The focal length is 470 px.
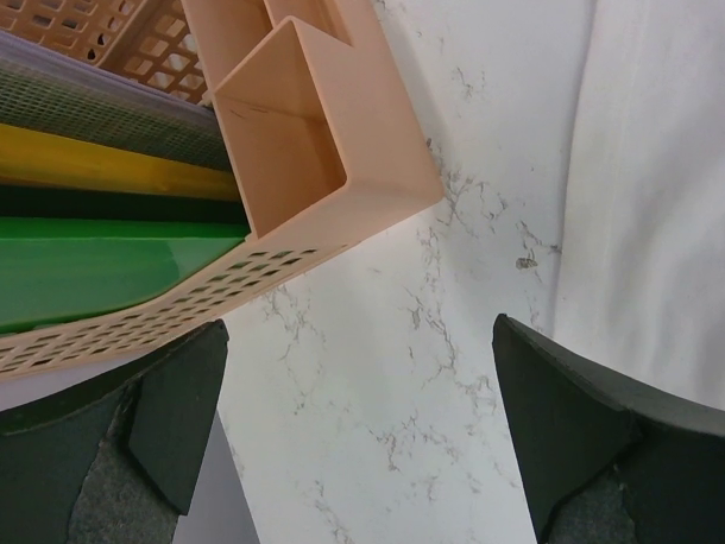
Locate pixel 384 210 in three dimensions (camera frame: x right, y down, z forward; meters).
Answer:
(0.011, -0.032, 0.243)

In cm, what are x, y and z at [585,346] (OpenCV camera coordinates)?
(10.8, 3.6, 22.4)

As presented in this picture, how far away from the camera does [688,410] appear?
7.6cm

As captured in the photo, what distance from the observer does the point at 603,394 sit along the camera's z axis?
0.085m

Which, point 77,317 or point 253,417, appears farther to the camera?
point 253,417

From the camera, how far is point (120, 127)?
0.730 feet

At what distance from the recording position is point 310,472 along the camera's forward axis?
13.30 inches

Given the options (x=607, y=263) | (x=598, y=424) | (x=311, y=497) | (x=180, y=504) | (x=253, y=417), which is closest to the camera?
(x=598, y=424)

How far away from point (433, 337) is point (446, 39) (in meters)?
0.167

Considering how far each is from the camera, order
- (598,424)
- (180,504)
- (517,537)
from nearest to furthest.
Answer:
(598,424) → (180,504) → (517,537)

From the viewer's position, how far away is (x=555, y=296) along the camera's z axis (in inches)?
9.08

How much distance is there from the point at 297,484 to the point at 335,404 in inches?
3.13

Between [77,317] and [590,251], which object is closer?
[590,251]

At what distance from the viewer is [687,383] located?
0.659 feet

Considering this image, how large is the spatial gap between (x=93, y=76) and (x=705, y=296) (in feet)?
0.896

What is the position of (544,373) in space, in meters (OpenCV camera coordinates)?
(0.042, 0.024, 0.107)

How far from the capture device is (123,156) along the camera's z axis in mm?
195

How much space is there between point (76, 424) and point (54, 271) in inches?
5.73

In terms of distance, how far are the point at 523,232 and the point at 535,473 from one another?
14.8 cm

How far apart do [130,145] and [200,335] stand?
6.17 inches

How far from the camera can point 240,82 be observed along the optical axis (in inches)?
9.21

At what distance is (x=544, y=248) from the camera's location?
0.232 metres

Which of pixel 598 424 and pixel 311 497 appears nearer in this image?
pixel 598 424
